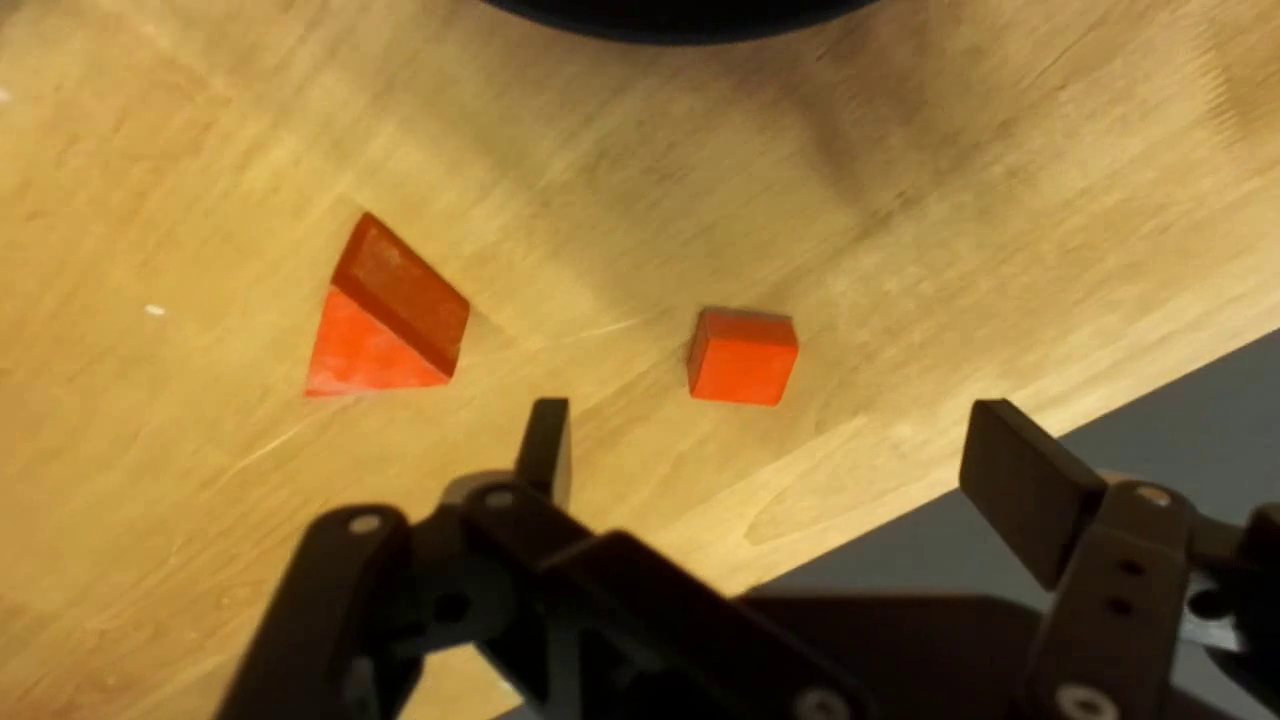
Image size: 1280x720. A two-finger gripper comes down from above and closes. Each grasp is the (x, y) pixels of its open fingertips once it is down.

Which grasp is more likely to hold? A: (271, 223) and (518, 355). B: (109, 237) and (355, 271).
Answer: A

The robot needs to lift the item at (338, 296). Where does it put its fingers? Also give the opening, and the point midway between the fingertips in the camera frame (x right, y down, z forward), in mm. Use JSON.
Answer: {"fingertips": [[305, 267], [497, 332]], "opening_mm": 62, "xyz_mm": [-77, -20, 237]}

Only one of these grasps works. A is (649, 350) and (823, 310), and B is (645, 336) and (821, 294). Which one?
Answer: A

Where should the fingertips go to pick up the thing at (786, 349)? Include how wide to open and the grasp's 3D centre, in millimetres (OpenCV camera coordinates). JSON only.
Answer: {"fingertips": [[661, 342], [812, 355]], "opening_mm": 56, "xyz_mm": [34, -6, 265]}

